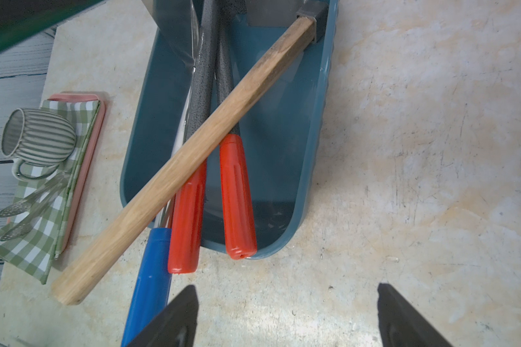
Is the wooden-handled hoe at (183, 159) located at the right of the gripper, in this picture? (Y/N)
N

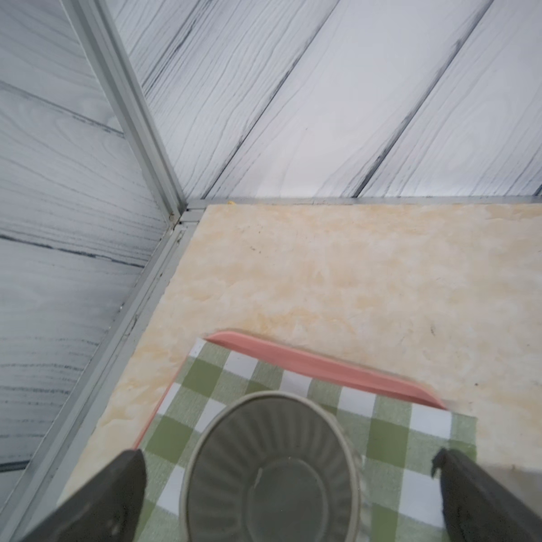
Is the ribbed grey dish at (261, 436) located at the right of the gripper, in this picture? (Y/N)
N

